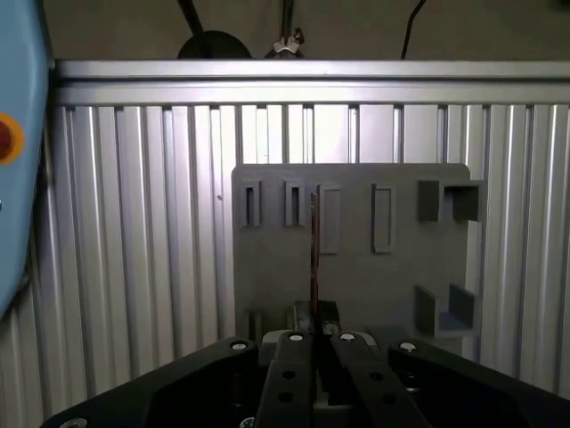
What's the camera depth reading for the point at [484, 13]? A rough figure will do.
114 cm

Which of the point at [52, 338] or the point at [46, 63] is the shorter distance from the camera?
the point at [46, 63]

In the actual world, the point at [46, 63] is how far from the point at [304, 228]? A rough figure will do.
23 cm

How far away from the viewer does the point at [304, 228] sit? A rough figure will do.
30 cm

Tell me how far into the scene the point at [88, 226] sits, measured from the camera. A rough figure will do.
30 cm

Tell me the distance from the viewpoint to the point at [261, 165]. A rough figure will do.
29 cm

Guess how far the point at [237, 300] is from the lens. A rough figure will do.
30 cm

Judging from the image, how far is the point at [88, 226] from the point at [237, 300]? A rough figure will do.
14 cm

